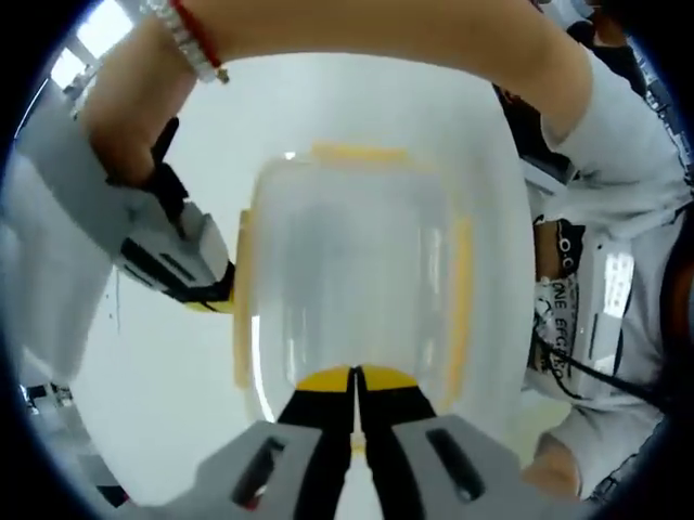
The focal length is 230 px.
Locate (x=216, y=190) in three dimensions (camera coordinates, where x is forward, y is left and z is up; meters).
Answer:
(0.215, 0.151, 0.077)

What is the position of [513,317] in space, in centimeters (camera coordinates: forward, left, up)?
(19.5, -17.5, -6.4)

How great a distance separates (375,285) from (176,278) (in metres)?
0.157

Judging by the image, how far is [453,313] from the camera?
0.647ft

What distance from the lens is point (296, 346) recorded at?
0.646 feet

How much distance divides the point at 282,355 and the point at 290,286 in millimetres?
68

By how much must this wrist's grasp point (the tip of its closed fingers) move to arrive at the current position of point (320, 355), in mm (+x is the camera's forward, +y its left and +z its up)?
(71, 26, -39)

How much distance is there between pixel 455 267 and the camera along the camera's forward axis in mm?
202

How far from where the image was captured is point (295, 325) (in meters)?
0.199

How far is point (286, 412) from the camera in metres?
0.063

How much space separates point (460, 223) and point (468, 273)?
0.050 meters

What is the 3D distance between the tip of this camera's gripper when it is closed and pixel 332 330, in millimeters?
76

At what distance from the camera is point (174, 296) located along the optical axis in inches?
4.62

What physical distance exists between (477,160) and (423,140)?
67 millimetres

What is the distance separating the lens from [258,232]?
0.684ft

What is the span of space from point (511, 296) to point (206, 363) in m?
0.338

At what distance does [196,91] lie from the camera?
23.9 cm

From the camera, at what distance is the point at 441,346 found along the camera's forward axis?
0.637ft

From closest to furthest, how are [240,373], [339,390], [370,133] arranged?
1. [339,390]
2. [240,373]
3. [370,133]

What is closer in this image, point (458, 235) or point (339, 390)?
point (339, 390)

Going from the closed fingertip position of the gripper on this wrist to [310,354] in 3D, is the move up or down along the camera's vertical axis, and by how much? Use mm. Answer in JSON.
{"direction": "down", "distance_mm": 38}

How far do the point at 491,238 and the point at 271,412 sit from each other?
0.958 ft

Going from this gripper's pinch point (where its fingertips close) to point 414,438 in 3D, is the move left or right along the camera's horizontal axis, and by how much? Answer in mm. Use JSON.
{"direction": "right", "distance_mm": 19}

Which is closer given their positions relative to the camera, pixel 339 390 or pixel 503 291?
pixel 339 390

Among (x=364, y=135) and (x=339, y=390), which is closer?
(x=339, y=390)

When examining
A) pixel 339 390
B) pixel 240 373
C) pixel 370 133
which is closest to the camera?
pixel 339 390

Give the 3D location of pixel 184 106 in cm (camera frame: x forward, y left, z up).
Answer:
(23.6, 27.4, 25.1)
